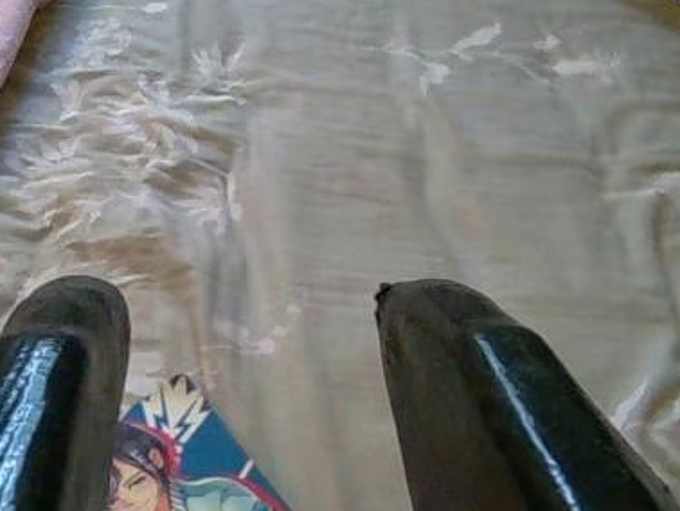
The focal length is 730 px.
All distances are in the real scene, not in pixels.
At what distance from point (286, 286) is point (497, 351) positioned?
1.233 ft

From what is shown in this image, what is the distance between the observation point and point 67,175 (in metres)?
0.48

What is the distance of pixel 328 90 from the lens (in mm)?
600

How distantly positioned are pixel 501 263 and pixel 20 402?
0.45 m

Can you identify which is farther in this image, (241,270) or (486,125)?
(486,125)

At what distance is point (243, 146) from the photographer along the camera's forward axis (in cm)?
53.6

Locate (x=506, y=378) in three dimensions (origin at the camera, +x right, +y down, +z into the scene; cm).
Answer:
(1.6, 1.2, 7.1)

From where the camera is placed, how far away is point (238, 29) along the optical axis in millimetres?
642

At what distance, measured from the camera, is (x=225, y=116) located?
1.827 feet

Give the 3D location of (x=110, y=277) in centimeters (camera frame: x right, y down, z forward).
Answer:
(-14.2, 1.4, 43.0)

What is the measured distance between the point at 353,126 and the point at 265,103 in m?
0.07

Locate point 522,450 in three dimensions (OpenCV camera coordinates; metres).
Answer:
(0.016, 0.017, 0.065)

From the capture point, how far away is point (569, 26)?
0.71 meters

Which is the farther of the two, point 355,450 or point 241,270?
point 241,270

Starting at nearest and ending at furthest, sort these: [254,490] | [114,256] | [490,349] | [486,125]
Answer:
[490,349] → [254,490] → [114,256] → [486,125]

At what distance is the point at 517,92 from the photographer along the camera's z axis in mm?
635

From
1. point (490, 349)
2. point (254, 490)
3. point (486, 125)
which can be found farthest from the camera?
point (486, 125)

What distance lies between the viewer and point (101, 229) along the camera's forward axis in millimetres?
454

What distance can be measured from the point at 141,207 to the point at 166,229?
0.03 metres

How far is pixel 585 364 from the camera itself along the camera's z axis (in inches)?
17.49

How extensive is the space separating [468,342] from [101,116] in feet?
1.67

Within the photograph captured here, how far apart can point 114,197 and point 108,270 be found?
0.07m

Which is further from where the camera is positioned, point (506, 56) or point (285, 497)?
point (506, 56)
